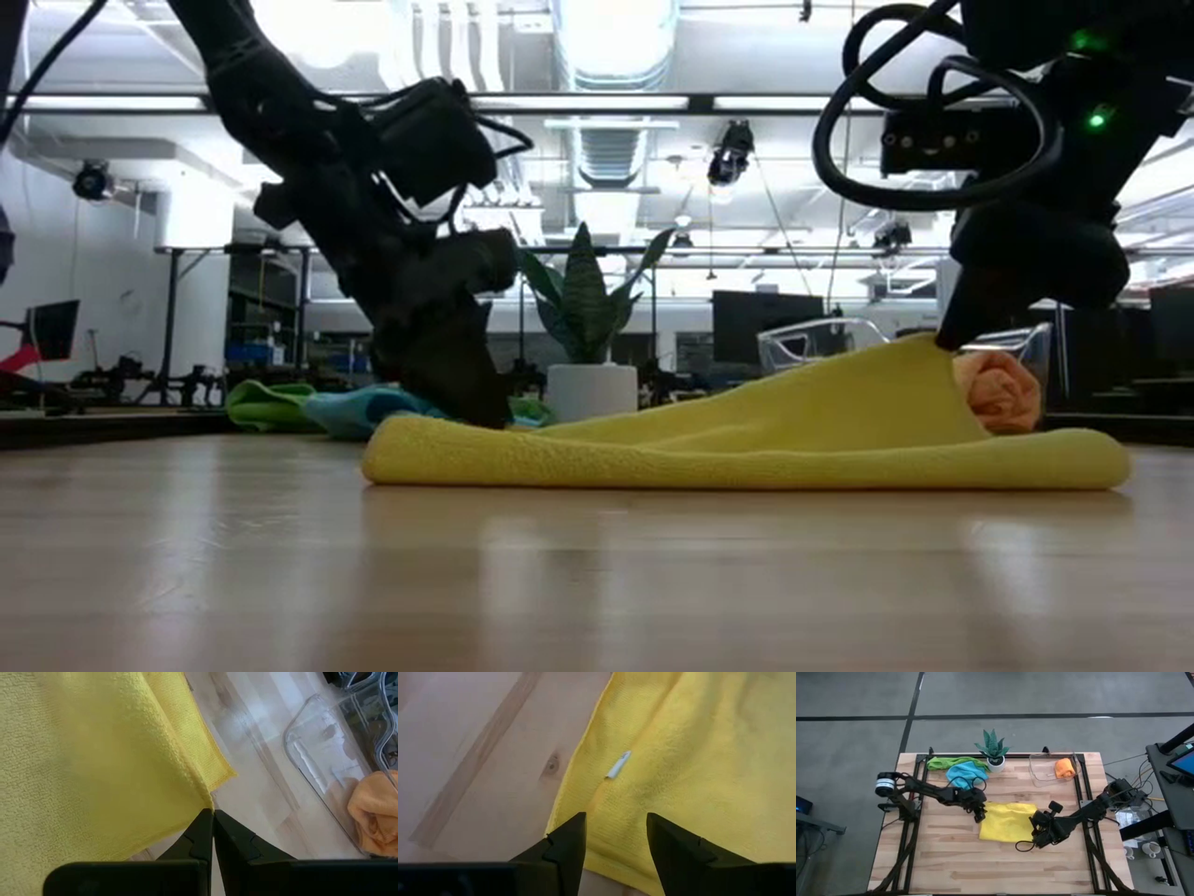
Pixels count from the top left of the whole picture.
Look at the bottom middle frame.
range to the small pale tag at (618,765) = 13 cm
gripper-frame vertical shift to the small pale tag at (618,765) = 2 cm up
